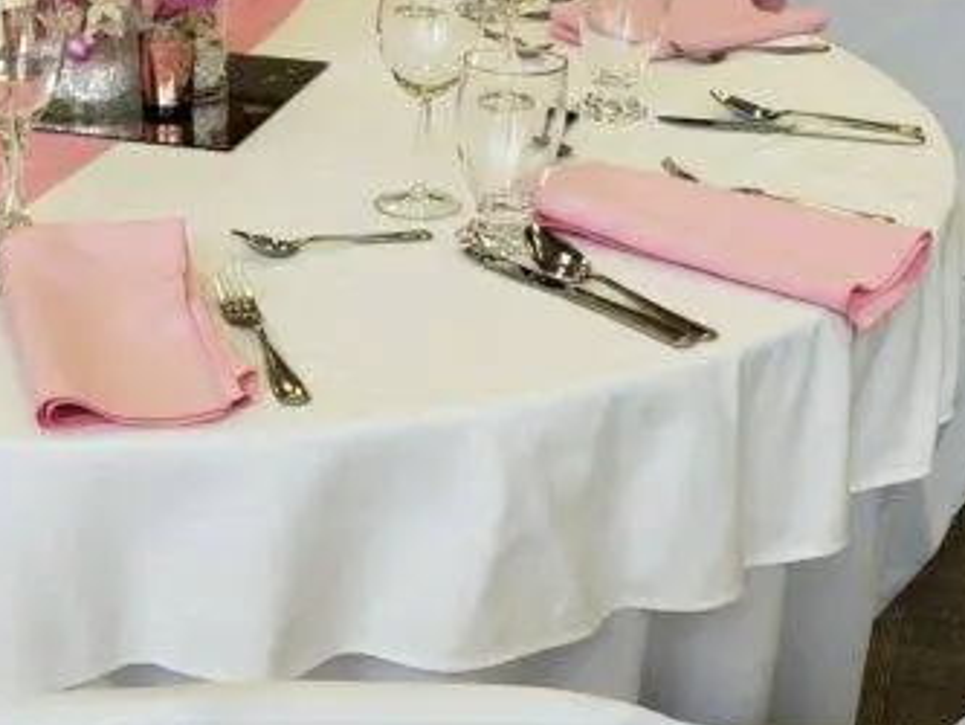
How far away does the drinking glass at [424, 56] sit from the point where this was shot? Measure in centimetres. About 248.2 cm
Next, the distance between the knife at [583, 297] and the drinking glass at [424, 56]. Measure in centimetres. About 32.9 cm
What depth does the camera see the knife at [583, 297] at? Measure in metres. About 2.260 m
